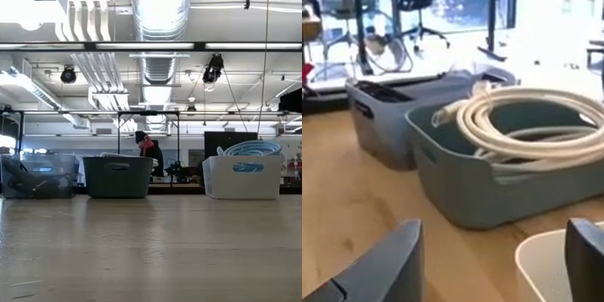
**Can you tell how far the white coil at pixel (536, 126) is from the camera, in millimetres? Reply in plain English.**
Estimated at 497mm.

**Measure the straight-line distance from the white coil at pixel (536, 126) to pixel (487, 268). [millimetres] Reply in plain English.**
roughly 192mm

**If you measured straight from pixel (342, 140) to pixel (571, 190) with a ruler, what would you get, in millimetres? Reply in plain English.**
They're about 326mm apart.

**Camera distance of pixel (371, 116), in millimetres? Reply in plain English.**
Its depth is about 520mm.

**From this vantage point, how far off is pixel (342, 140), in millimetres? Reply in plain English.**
Looks like 621mm.

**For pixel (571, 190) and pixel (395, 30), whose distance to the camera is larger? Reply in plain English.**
It's pixel (395, 30).

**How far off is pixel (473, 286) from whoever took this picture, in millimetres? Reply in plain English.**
Approximately 340mm.

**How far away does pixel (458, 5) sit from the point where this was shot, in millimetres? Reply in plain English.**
Estimated at 4332mm.

